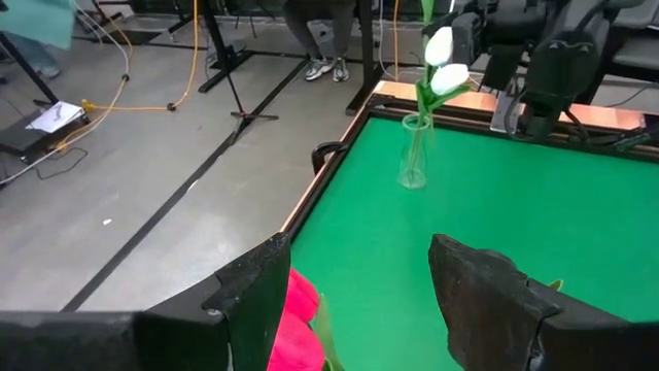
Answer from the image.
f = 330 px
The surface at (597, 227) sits 0.55 metres from the camera.
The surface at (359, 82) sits 2.52 metres from the camera.
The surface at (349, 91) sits 2.46 metres from the camera.
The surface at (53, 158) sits 2.35 metres from the camera.
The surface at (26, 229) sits 1.90 metres from the camera.
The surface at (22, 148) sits 2.25 metres from the camera.
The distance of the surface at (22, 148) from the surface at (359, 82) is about 2.40 metres.
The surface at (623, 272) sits 0.49 metres from the camera.
